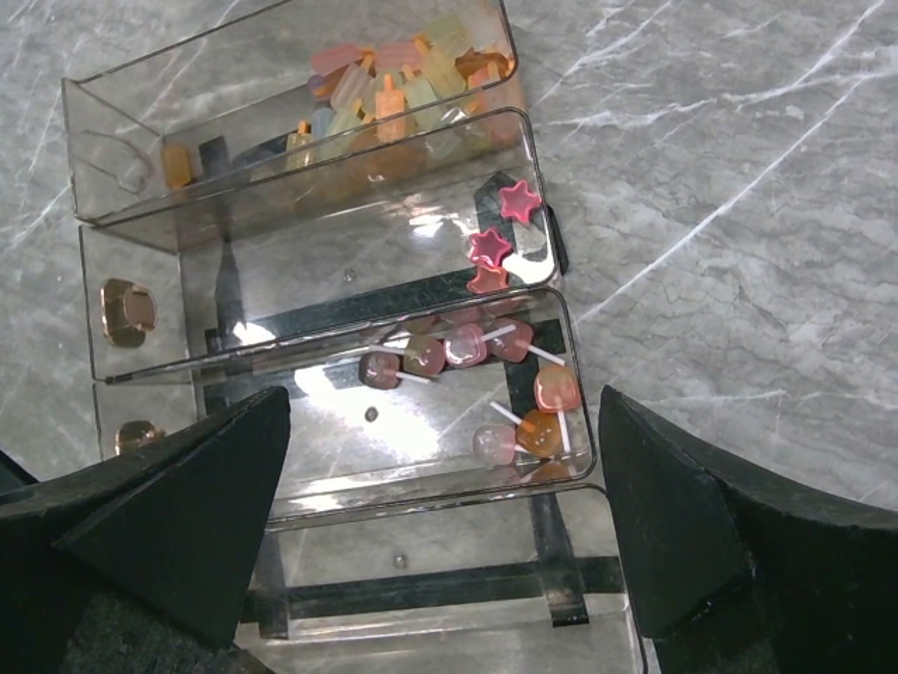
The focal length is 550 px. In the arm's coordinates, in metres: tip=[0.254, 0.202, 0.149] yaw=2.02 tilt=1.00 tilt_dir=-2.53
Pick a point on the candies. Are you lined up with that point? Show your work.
Candies: pixel (386, 77)
Going straight down, the gripper lands at: (518, 398)
Error right in the image ≈ -0.066 m
Error up in the image ≈ 0.171 m
Image right, in the arm's axes = (cos(yaw), sin(yaw)) = (cos(2.02), sin(2.02)) = (-0.434, 0.901)
Image up, in the arm's axes = (-sin(yaw), cos(yaw)) = (-0.901, -0.434)
Move = error right × image right + error up × image up = -0.066 × (-0.434, 0.901) + 0.171 × (-0.901, -0.434) = (-0.125, -0.134) m
Goal = tip + move = (0.254, 0.202) + (-0.125, -0.134) = (0.129, 0.068) m
Distance to move = √((-0.125)² + (-0.134)²) = 0.183 m
Lined up (within 0.02 m)? 0.183 ≥ 0.02, so no
